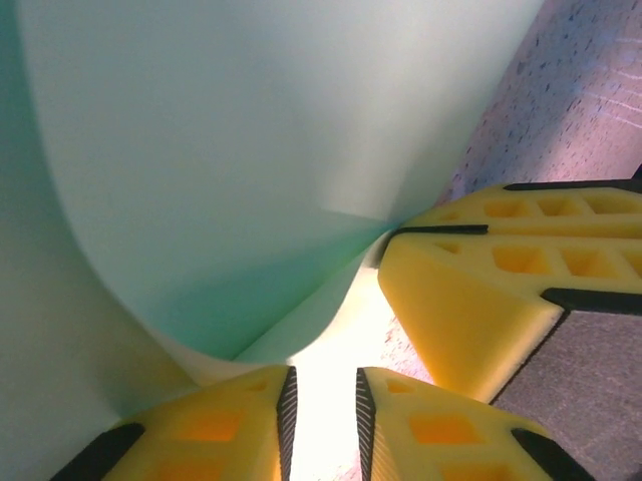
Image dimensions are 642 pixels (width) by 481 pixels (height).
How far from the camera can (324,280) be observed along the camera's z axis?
87 millimetres

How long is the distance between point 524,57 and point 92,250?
0.346ft

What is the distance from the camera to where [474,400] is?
0.071 metres

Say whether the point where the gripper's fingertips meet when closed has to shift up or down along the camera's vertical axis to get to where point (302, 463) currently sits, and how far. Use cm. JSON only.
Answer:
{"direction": "down", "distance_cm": 5.0}

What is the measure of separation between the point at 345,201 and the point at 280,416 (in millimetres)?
43

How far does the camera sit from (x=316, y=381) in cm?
11.4

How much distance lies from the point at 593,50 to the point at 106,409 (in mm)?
170

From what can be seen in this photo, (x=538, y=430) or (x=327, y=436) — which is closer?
(x=538, y=430)

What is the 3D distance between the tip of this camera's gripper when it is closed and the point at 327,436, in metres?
0.070

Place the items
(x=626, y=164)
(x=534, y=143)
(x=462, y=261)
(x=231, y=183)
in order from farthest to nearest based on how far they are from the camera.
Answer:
(x=626, y=164) > (x=534, y=143) > (x=462, y=261) > (x=231, y=183)

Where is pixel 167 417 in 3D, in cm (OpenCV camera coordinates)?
(-2.6, 3.0, 6.5)

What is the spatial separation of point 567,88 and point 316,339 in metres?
0.120

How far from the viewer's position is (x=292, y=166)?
6.2cm

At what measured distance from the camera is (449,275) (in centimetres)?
7.9

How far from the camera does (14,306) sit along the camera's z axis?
4.3 centimetres

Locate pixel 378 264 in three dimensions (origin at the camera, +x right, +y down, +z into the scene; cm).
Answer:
(1.5, 0.6, 10.1)

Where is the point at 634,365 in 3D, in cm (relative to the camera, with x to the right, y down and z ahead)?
(5.3, 2.1, 6.5)

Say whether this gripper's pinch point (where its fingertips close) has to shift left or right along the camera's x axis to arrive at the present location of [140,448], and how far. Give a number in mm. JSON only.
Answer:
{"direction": "left", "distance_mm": 28}

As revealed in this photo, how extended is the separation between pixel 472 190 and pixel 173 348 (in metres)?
0.097

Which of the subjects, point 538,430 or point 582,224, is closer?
point 538,430

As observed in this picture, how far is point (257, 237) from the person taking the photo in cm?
6.5

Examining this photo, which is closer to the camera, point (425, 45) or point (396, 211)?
point (425, 45)

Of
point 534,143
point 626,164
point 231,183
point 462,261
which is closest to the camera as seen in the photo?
point 231,183

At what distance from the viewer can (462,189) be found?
4.52 inches

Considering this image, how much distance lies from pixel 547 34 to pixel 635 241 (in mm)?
58

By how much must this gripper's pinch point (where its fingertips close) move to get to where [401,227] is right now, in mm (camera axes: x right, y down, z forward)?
(19, -37, 4)

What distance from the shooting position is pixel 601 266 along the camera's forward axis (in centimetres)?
7.5
